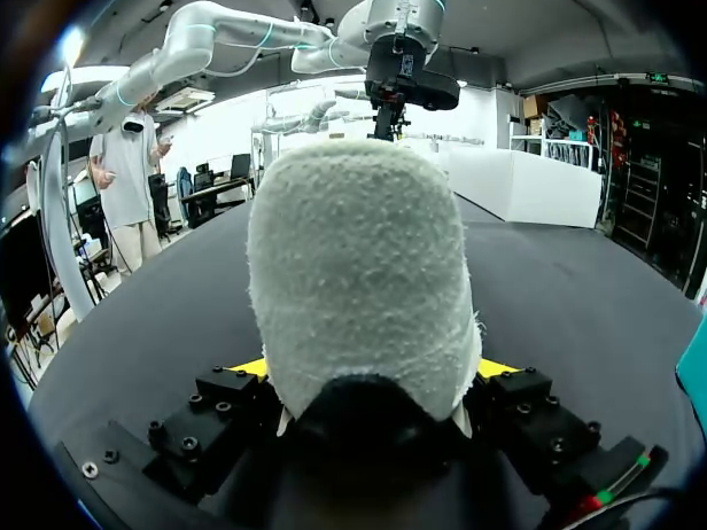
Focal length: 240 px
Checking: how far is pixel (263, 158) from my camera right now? 1.89 m or so.
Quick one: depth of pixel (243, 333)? It's 0.17 m away.
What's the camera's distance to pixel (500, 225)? It's roughly 0.37 m from the lens.
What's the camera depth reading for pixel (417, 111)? It's about 3.58 m away.
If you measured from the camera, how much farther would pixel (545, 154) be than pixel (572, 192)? 2.24 m, approximately.
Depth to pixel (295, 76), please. 3.55 m from the camera.
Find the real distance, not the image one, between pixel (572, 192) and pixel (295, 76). 5.05 m
